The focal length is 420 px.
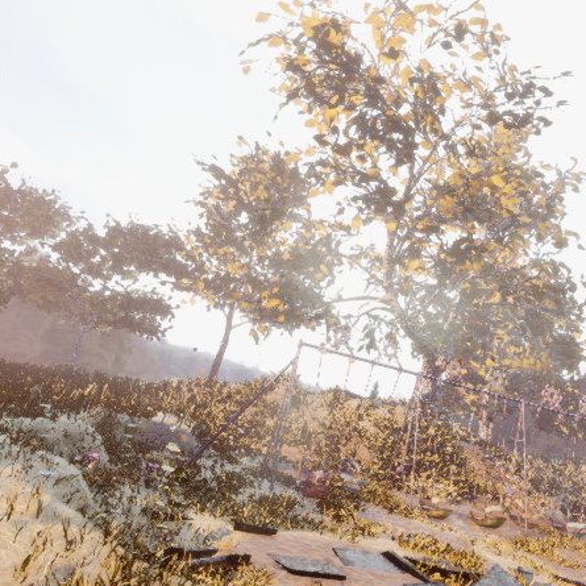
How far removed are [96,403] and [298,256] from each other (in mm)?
16837

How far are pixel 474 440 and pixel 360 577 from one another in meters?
25.1

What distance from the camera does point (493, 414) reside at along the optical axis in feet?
196

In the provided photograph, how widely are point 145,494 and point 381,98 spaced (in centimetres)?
2324

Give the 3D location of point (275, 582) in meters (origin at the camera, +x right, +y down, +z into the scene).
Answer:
(-0.34, 5.94, 8.17)

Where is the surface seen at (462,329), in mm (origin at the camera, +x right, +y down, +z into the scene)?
(23764, 5250, 56270)

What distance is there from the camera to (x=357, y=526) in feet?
41.9

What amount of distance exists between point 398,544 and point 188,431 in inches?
515

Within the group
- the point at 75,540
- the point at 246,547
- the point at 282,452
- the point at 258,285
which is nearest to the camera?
the point at 75,540

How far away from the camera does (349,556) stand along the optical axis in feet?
33.8

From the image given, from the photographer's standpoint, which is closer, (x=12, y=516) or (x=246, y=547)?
(x=12, y=516)

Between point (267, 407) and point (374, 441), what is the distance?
9704 mm

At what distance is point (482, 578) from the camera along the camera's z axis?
31.8 feet

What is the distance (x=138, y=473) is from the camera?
1392 cm

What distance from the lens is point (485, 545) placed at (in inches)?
558

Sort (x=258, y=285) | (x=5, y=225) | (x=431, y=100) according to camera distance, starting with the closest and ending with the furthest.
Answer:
1. (x=431, y=100)
2. (x=258, y=285)
3. (x=5, y=225)

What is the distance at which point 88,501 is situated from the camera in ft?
31.6

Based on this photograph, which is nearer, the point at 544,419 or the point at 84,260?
the point at 84,260

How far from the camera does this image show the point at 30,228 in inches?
2107

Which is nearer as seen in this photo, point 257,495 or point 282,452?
point 257,495

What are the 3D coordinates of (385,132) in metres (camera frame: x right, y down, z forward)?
(5.62, -9.41, 25.62)

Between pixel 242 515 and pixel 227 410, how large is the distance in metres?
19.1

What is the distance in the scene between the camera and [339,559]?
33.2ft
